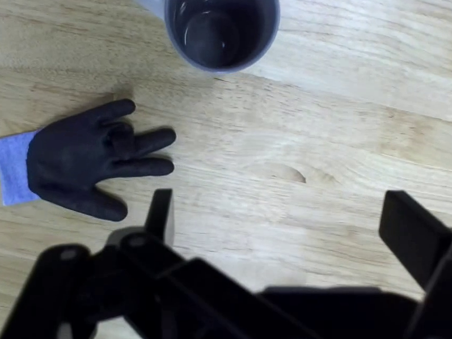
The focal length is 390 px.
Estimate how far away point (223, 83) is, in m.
0.414
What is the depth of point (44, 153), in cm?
40.0
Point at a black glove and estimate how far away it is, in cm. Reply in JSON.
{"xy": [86, 149], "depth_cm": 39.9}
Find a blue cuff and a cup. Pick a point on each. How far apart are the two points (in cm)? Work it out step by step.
Blue cuff: pixel (8, 148), depth ≈ 40.9 cm
Cup: pixel (215, 6), depth ≈ 37.7 cm
Offset in the image plane ≈ 25.7 cm
Depth offset = 40.9 − 37.7 = 3.2 cm
Total distance = √(offset in the image plane² + depth offset²) = √(25.7² + 3.2²) = 25.9 cm
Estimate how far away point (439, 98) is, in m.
0.429
